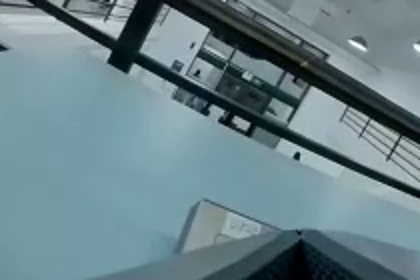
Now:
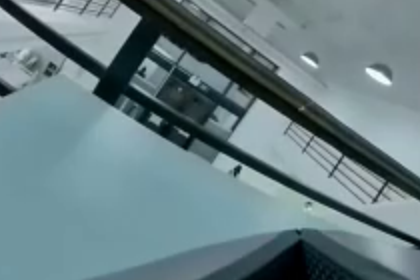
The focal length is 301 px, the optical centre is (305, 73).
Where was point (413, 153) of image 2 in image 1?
out of view
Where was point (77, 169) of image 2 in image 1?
[58, 100]
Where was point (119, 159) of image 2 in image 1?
[105, 101]
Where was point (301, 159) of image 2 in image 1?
[358, 143]
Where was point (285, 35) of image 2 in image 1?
[330, 21]
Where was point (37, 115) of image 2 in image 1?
[36, 65]
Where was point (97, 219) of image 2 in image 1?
[58, 130]
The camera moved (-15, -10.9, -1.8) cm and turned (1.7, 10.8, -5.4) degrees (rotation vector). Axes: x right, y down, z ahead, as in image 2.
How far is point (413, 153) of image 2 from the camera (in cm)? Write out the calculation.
In image 1: out of view, so can't triangulate
Depth ≈ 546.6 cm
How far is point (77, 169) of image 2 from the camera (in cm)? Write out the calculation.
In image 1: (58, 100)
Lens distortion: too large to triangulate
Depth ≈ 32.1 cm
